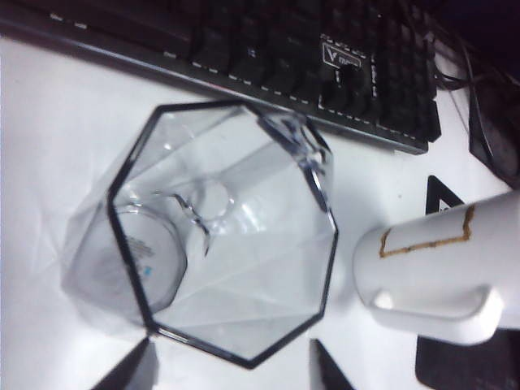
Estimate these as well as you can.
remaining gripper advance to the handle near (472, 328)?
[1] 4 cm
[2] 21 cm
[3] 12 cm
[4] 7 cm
[4]
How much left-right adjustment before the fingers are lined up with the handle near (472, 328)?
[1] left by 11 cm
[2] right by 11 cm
[2]
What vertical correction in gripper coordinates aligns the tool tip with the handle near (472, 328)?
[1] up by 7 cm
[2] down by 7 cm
[2]
